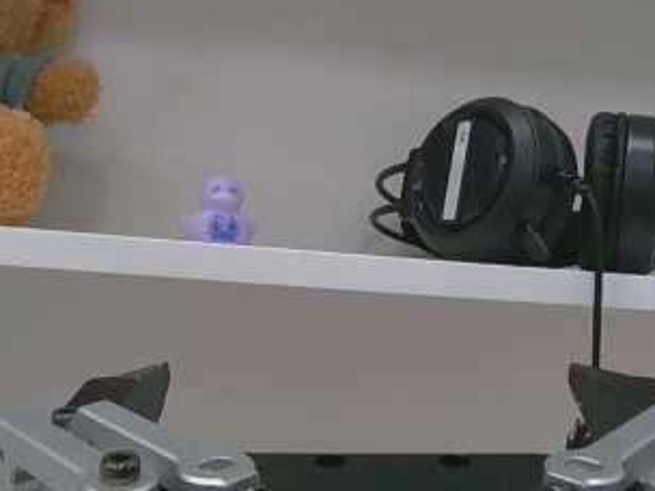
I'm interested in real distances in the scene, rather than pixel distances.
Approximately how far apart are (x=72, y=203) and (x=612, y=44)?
0.46m

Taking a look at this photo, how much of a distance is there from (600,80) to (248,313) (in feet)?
1.14

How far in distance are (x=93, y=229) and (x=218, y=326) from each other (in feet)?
0.39

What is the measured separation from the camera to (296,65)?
0.66m

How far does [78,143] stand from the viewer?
2.072 feet

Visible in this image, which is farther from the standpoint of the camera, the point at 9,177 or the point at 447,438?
the point at 447,438

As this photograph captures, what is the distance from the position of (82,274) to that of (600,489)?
553 mm

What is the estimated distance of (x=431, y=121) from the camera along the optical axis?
676mm

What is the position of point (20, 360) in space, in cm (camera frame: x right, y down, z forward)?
(-22.5, 8.4, 62.4)

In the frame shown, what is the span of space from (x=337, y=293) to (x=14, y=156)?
296mm

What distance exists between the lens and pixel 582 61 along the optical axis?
2.286ft

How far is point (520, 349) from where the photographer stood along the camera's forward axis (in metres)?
0.68

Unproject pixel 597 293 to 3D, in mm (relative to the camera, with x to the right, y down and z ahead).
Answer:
(140, 25, 438)

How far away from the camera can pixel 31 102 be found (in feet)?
1.76

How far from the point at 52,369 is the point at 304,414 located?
0.19 m

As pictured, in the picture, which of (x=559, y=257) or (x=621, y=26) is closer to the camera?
(x=559, y=257)

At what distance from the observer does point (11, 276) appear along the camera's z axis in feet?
2.05

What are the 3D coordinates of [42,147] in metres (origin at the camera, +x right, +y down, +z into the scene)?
(-0.151, -0.052, 0.446)

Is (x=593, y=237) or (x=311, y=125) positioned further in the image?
(x=311, y=125)

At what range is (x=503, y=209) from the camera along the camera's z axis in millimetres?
459

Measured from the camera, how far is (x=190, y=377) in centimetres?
64.2
